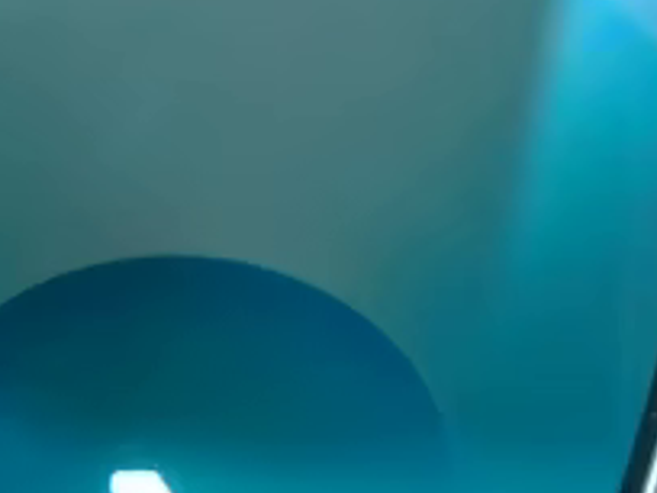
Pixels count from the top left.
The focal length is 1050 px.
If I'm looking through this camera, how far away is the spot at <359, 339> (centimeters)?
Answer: ~7.4 centimeters
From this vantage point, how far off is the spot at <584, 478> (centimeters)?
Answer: ~8.0 centimeters
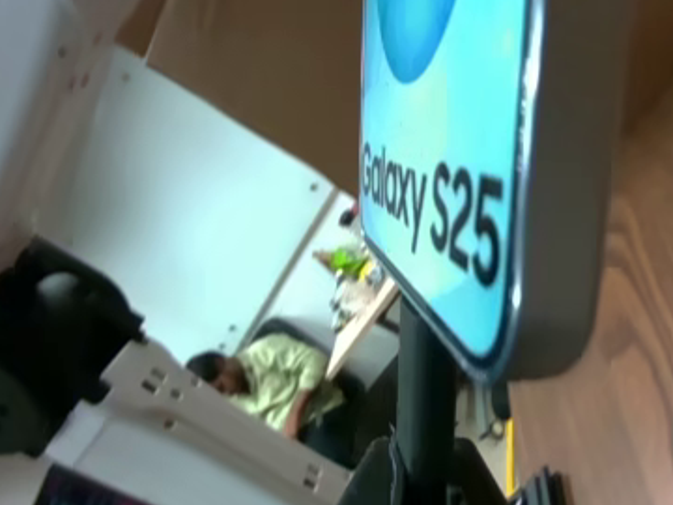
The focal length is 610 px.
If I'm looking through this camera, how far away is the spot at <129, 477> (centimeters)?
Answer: ~33.8 centimeters
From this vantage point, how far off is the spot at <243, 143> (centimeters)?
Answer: ~229.3 centimeters
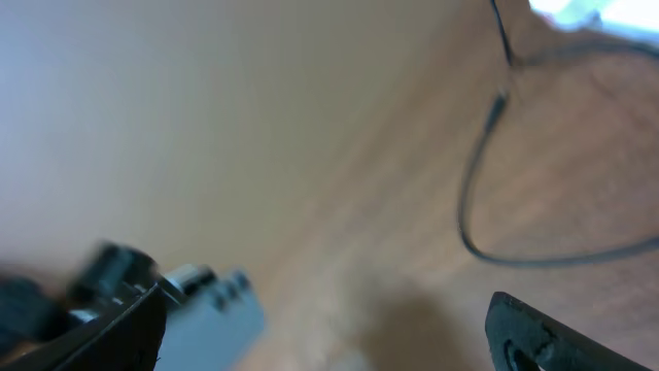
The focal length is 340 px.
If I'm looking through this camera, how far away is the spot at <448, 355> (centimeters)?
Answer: ~25.0 centimeters
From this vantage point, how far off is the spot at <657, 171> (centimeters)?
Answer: ~18.3 centimeters
